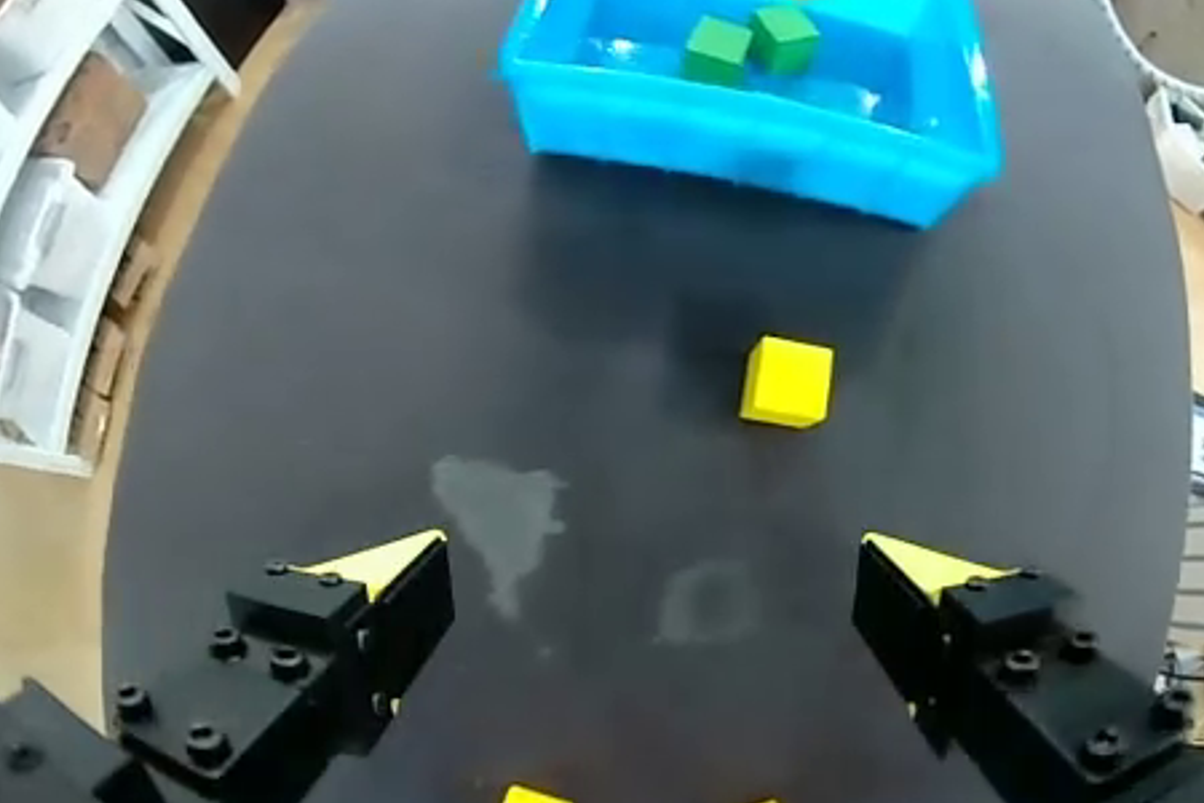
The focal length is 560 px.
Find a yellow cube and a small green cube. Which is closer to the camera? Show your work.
Yellow cube: at (790, 373), depth ≈ 22.4 cm
Small green cube: at (782, 33), depth ≈ 26.9 cm
Compare the depths: 22.4 < 26.9
Closer: yellow cube
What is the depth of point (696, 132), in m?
0.240
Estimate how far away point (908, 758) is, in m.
0.203
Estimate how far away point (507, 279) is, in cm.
26.3
